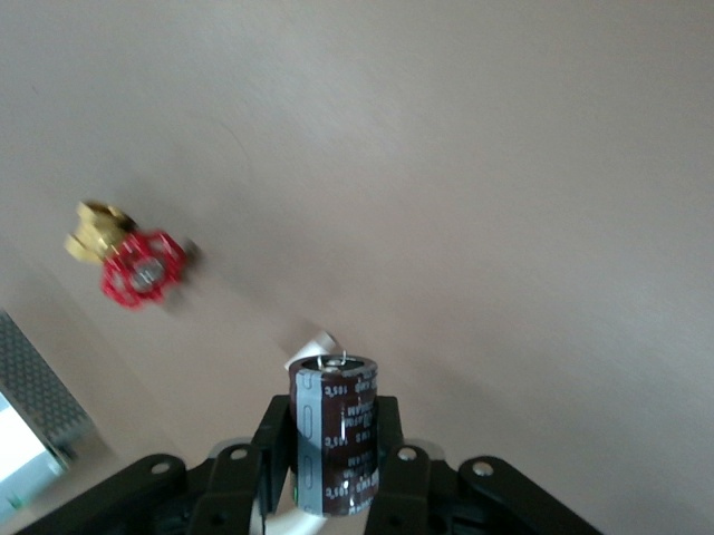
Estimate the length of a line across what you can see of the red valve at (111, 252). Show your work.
Real size ≈ 7.4 cm
Endpoints: (72, 234), (178, 284)
Apparent size = √((178 - 72)² + (284 - 234)²) = 117 px
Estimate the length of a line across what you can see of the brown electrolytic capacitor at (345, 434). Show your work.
Real size ≈ 2.5 cm
Endpoints: (297, 435), (376, 434)
Apparent size = √((376 - 297)² + (435 - 434)²) = 79 px
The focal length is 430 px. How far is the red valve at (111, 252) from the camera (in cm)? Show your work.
Distance = focal length × real size / apparent size = 430 × 7.4 / 117 = 27.2 cm
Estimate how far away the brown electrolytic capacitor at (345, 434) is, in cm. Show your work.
Distance = focal length × real size / apparent size = 430 × 2.5 / 79 = 13.6 cm
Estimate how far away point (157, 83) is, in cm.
27.3
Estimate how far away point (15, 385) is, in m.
0.292
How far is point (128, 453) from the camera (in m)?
0.316
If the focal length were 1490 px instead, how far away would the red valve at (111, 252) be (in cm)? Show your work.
Distance = focal length × real size / apparent size = 1490 × 7.4 / 117 = 94.2 cm
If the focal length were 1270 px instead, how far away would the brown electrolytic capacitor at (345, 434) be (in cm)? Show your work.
Distance = focal length × real size / apparent size = 1270 × 2.5 / 79 = 40.2 cm
